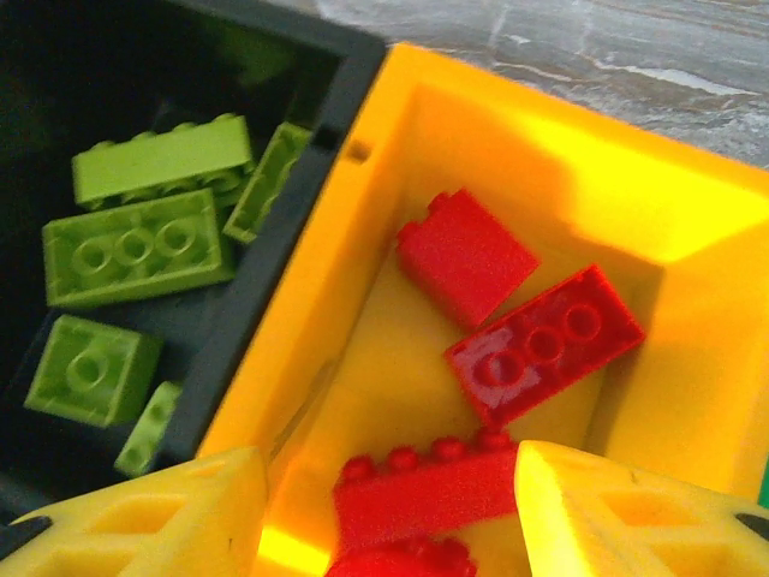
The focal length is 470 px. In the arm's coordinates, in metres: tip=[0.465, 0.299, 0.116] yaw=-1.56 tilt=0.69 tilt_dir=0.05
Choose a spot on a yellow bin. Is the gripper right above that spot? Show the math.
Yellow bin: at (343, 378)
Spot straight below the gripper: (398, 443)
Gap right in the image ≈ -0.021 m
Gap up in the image ≈ 0.023 m
Image right, in the arm's axes = (cos(yaw), sin(yaw)) = (cos(-1.56), sin(-1.56)) = (0.011, -1.000)
Image up, in the arm's axes = (-sin(yaw), cos(yaw)) = (1.000, 0.011)
Move = gap right × image right + gap up × image up = -0.021 × (0.011, -1.000) + 0.023 × (1.000, 0.011) = (0.023, 0.021) m
Goal = tip + move = (0.465, 0.299) + (0.023, 0.021) = (0.488, 0.320) m
Distance to move = √(0.023² + 0.021²) = 0.031 m
Lined up (within 0.02 m)? 0.031 ≥ 0.02, so no
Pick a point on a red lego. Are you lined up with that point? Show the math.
Red lego: at (460, 255)
Spot straight below the gripper: (398, 443)
Gap right in the image ≈ 0.024 m
Gap up in the image ≈ 0.062 m
Image right, in the arm's axes = (cos(yaw), sin(yaw)) = (cos(-1.56), sin(-1.56)) = (0.011, -1.000)
Image up, in the arm's axes = (-sin(yaw), cos(yaw)) = (1.000, 0.011)
Move = gap right × image right + gap up × image up = 0.024 × (0.011, -1.000) + 0.062 × (1.000, 0.011) = (0.062, -0.023) m
Goal = tip + move = (0.465, 0.299) + (0.062, -0.023) = (0.527, 0.276) m
Distance to move = √(0.062² + (-0.023)²) = 0.066 m
Lined up (within 0.02 m)? 0.066 ≥ 0.02, so no
